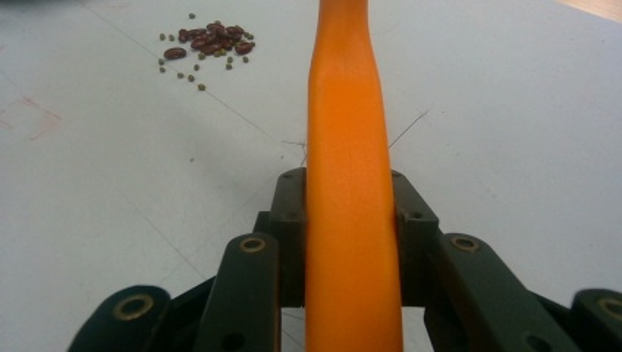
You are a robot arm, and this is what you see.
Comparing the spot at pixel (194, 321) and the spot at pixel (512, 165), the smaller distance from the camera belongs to the spot at pixel (194, 321).
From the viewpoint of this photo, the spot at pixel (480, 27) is 287 mm away.
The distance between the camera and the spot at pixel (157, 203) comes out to 195 mm.
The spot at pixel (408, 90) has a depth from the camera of 245 mm.
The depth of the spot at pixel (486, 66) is 260 mm.
